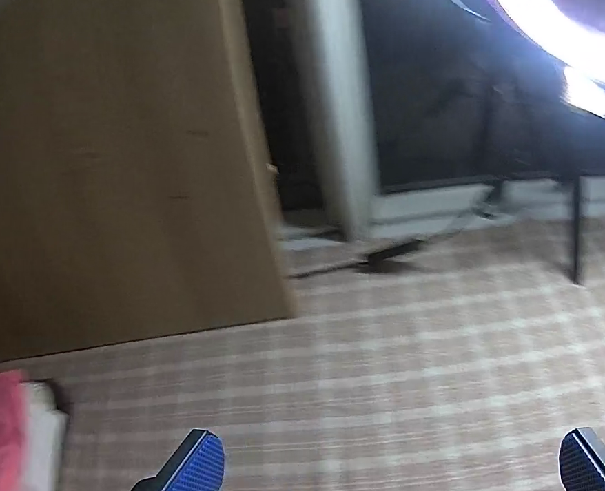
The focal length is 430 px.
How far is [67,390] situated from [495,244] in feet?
1.788

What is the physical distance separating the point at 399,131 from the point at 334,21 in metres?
0.178

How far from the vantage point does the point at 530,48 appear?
0.409m

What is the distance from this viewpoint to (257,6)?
41.0cm

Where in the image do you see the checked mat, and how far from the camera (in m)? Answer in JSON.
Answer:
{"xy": [398, 381], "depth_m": 0.352}

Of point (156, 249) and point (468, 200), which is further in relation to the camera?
point (468, 200)

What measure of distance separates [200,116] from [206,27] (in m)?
0.080

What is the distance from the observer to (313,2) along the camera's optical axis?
36.3 centimetres

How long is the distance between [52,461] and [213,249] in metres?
0.277

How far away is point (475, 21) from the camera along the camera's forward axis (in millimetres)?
408

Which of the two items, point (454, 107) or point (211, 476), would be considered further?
point (454, 107)

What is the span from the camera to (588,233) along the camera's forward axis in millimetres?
437

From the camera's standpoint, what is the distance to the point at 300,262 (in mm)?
508

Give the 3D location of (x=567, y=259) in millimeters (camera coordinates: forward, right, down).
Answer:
(413, 296, 8)

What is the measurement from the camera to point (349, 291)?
0.453m

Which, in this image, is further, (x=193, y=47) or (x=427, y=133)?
(x=427, y=133)

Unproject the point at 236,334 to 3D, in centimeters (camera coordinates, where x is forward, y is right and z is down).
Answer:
(44.4, -7.3, 9.2)

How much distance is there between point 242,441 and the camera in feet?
1.125
